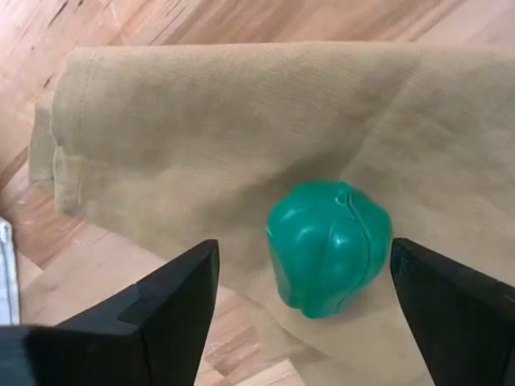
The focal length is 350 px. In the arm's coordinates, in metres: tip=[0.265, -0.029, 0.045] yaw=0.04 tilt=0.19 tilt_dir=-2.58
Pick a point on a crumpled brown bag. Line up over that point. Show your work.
Crumpled brown bag: pixel (484, 139)
Spot straight below the gripper: (313, 229)
Gap right in the image ≈ 0.060 m
Gap up in the image ≈ 0.026 m
Image right, in the arm's axes = (cos(yaw), sin(yaw)) = (cos(0.04), sin(0.04)) = (0.999, 0.040)
Image up, in the arm's axes = (-sin(yaw), cos(yaw)) = (-0.040, 0.999)
Move = gap right × image right + gap up × image up = 0.060 × (0.999, 0.040) + 0.026 × (-0.040, 0.999) = (0.059, 0.028) m
New position = tip + move = (0.265, -0.029) + (0.059, 0.028) = (0.324, -0.001) m
Distance to move = √(0.059² + 0.028²) = 0.065 m
Lined up before moving (within 0.02 m)? 0.065 ≥ 0.02, so no
